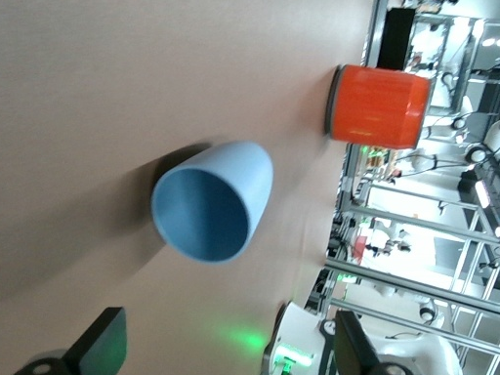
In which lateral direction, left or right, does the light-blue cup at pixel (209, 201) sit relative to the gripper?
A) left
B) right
A
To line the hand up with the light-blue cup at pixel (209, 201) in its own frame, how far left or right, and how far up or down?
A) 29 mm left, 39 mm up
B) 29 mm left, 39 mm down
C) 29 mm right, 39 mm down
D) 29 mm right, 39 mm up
A
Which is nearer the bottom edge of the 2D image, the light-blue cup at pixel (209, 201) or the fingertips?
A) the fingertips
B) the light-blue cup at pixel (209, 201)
A
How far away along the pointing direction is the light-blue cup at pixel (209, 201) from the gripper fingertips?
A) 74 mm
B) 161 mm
B
